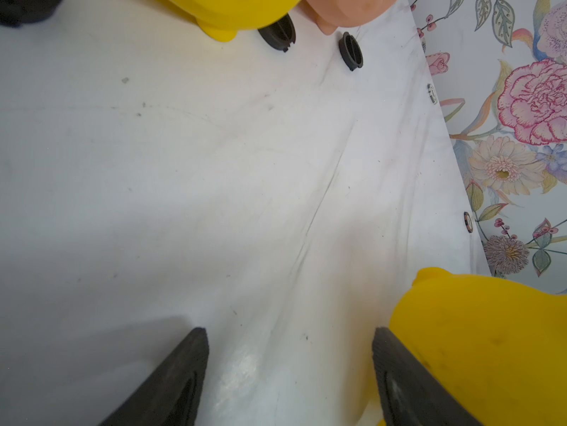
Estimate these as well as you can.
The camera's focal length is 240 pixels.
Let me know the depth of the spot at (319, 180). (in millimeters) 173
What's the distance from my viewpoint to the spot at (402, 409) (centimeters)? 7.9
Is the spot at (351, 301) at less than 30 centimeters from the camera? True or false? true
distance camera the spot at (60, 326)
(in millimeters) 75
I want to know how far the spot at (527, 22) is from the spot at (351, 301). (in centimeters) 64.2
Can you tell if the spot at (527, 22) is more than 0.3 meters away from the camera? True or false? true
